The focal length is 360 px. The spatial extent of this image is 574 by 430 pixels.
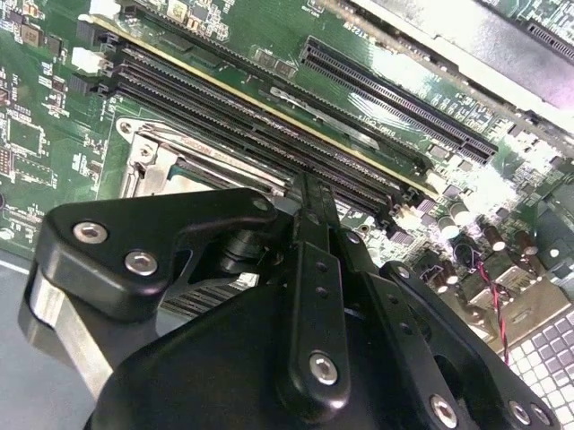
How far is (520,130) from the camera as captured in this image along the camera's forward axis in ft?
0.50

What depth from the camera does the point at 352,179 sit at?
0.17 metres

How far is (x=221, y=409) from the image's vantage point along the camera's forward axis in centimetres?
5.6

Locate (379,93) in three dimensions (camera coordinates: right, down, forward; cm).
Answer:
(3.7, -4.7, 14.0)

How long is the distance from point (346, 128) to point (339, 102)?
0.057ft

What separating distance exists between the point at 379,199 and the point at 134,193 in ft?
0.41

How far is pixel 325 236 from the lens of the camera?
115 mm

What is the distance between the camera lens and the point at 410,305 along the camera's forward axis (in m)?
0.11

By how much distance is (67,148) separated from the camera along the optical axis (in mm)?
175

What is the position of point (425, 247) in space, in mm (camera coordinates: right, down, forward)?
(76, 19, 192)

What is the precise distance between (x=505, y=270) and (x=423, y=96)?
0.10 m

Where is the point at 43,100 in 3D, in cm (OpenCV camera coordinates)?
(-11.2, -5.2, 16.3)

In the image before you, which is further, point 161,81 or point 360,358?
point 161,81

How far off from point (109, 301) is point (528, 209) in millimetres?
188

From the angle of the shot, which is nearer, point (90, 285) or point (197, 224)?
point (90, 285)

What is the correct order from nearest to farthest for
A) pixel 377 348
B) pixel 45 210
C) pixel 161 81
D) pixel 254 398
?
pixel 254 398
pixel 377 348
pixel 161 81
pixel 45 210

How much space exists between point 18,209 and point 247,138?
144mm

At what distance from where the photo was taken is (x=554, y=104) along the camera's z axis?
0.254 feet

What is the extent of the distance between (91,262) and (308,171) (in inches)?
4.59

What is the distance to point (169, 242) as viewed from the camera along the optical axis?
7.9 centimetres

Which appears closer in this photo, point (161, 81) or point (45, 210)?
point (161, 81)

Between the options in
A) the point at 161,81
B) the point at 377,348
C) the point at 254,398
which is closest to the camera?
the point at 254,398

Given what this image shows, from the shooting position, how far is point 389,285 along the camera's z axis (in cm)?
9.8
